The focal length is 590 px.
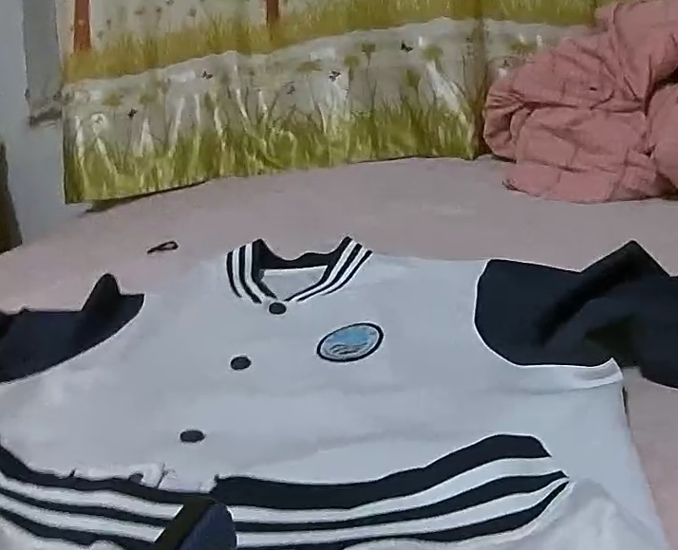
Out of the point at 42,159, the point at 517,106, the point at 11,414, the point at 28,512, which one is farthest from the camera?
the point at 42,159

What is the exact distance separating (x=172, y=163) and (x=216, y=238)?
62.8 centimetres

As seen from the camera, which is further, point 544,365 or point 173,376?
point 173,376

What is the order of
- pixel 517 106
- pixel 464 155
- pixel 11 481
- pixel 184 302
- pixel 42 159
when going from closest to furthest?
pixel 11 481
pixel 184 302
pixel 517 106
pixel 464 155
pixel 42 159

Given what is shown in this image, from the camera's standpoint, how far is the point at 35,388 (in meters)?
0.531

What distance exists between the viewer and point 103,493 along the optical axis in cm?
33.6

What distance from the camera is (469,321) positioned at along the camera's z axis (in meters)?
0.515

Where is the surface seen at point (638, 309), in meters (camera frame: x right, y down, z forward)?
(0.221, 0.023, 0.393)

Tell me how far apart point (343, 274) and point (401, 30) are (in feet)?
2.595

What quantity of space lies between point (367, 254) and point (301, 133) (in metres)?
0.833

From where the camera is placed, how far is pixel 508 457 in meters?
0.306

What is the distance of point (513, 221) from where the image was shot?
2.647ft

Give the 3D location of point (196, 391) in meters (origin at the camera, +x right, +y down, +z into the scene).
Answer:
(-0.123, 0.094, 0.478)

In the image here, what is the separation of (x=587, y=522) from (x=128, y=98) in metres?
1.496

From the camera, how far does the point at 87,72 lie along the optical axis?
4.634ft

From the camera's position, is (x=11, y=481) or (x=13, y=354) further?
(x=13, y=354)

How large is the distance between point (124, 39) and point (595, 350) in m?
1.424

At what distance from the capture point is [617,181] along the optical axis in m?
0.862

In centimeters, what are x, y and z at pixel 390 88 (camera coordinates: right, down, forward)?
(10.6, -43.6, 131.9)

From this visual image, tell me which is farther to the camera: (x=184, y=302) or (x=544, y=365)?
(x=184, y=302)

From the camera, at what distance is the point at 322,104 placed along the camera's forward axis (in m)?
1.400

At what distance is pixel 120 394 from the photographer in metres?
0.493

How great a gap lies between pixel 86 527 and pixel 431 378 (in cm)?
26.7
